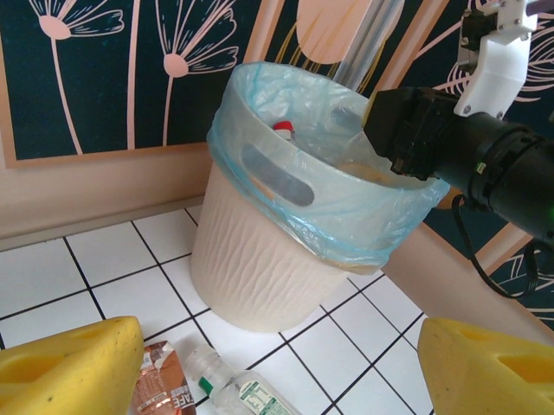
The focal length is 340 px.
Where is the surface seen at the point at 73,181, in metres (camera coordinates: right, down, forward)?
(-0.292, -0.041, 0.491)

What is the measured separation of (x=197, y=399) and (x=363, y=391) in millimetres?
237

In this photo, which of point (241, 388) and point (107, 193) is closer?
point (241, 388)

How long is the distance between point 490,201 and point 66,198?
528 millimetres

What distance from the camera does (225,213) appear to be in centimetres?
39.3

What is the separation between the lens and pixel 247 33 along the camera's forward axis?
0.509 m

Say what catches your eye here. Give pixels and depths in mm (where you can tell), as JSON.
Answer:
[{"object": "clear bottle", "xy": [247, 396]}, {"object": "brown label", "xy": [160, 387], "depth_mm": 342}]

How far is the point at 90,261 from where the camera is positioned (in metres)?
0.480

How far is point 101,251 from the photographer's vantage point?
1.641 ft

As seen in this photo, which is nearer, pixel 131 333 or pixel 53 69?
pixel 131 333

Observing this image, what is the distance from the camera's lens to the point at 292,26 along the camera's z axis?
554 mm

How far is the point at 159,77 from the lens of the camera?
0.468 meters

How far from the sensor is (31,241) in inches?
18.51

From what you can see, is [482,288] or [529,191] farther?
[482,288]

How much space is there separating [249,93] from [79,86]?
205 millimetres

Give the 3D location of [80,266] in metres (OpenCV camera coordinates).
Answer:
(-0.271, 0.079, 0.471)

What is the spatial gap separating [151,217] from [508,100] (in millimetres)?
517

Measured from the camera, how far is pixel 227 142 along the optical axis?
35.1cm
